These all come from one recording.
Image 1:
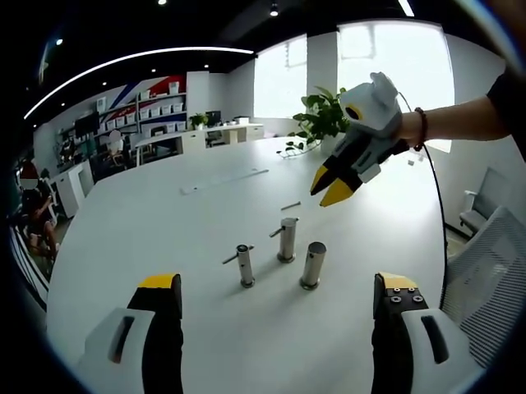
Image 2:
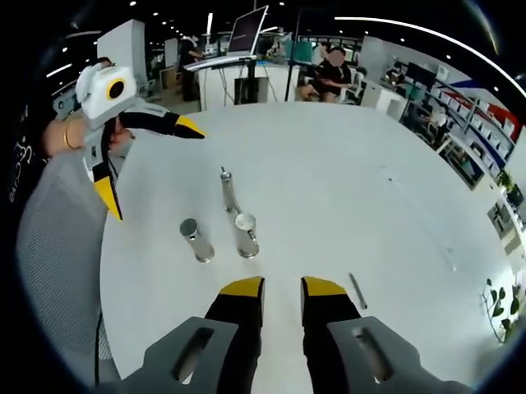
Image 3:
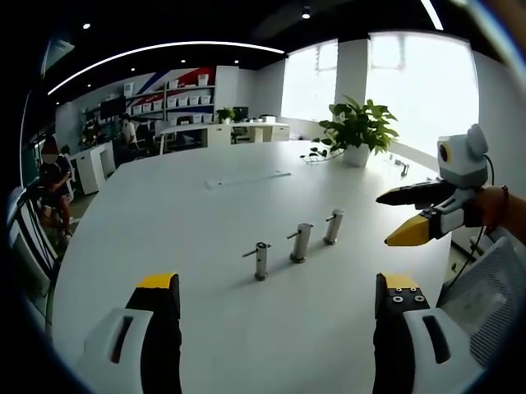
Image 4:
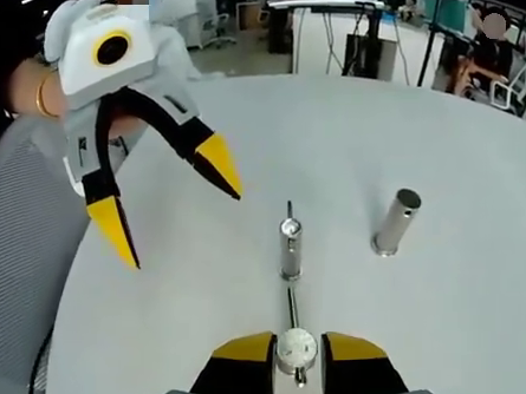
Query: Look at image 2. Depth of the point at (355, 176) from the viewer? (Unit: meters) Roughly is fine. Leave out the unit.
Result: 0.33
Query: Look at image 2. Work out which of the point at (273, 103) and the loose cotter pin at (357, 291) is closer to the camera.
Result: loose cotter pin at (357, 291)
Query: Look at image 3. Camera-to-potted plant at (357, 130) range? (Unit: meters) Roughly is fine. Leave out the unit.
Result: 0.70
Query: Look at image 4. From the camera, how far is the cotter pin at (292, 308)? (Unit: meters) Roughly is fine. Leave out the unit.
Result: 0.17
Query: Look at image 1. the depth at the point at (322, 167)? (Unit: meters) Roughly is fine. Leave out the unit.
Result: 0.26
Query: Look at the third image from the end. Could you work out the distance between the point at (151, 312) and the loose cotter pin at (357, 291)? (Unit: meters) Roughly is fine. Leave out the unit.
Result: 0.25
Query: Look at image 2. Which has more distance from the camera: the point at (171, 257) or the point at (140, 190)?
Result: point at (140, 190)
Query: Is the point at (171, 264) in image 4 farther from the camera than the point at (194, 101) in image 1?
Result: no
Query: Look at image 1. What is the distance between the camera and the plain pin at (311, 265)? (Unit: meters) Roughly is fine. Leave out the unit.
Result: 0.18
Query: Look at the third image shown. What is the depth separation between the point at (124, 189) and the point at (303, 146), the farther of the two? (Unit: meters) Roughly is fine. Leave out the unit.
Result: 0.70
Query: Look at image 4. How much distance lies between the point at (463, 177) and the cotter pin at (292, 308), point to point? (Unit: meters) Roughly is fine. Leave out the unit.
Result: 0.28
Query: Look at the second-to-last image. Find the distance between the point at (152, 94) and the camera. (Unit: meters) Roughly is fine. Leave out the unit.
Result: 3.32
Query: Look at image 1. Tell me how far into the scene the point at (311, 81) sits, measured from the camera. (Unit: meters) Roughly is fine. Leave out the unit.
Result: 2.44
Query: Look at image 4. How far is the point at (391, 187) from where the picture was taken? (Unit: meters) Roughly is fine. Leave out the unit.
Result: 0.25
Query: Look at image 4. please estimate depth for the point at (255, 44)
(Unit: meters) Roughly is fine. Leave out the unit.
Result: 3.43
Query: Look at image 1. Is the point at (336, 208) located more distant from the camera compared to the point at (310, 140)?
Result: no
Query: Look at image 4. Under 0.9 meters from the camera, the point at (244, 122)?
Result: yes
